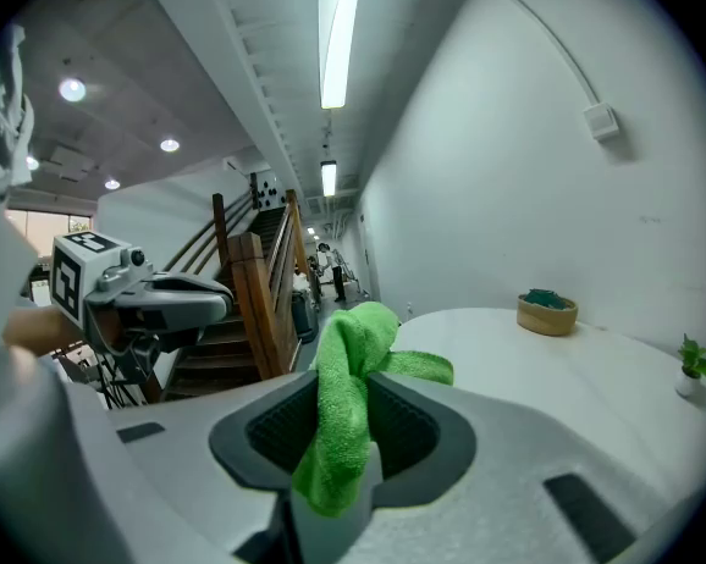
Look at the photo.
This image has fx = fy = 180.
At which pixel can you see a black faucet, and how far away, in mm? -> No black faucet in view, so I can't say.
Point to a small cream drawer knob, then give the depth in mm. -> There isn't a small cream drawer knob in this view.
